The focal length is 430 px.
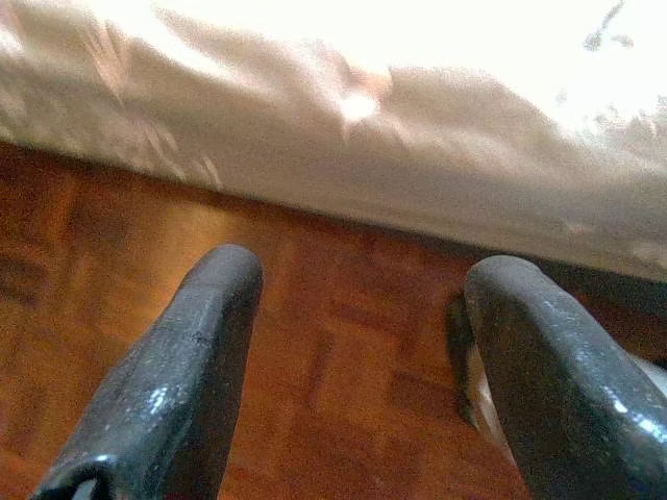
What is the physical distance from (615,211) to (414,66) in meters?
0.181

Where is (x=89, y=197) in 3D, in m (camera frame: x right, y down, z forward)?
(-0.505, -0.109, 0.856)

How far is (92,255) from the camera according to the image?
853mm

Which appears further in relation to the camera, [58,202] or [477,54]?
[58,202]

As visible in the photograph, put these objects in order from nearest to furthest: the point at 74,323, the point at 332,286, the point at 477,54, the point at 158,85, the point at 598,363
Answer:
the point at 598,363 → the point at 477,54 → the point at 158,85 → the point at 332,286 → the point at 74,323

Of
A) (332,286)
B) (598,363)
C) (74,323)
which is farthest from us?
(74,323)

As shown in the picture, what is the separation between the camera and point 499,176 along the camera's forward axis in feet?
0.986

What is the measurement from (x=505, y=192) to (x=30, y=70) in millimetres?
400

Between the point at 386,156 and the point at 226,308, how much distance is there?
26.3cm

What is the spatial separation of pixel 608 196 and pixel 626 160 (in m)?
0.033

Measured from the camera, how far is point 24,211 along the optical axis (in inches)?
34.07

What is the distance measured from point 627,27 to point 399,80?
0.137 meters

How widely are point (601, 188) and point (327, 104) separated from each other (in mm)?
196

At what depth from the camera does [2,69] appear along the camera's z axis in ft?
1.192

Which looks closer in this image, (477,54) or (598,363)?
(598,363)

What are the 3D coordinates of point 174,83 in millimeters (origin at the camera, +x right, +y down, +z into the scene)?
(-124, -127, 319)

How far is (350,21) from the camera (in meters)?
0.272

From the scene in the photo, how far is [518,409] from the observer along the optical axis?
78mm

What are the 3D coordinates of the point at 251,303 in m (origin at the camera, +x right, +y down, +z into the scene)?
(-0.019, 0.012, 0.094)

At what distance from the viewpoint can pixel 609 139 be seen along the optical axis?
260 mm

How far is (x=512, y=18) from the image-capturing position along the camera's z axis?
25.7 cm

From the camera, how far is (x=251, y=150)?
1.217 feet
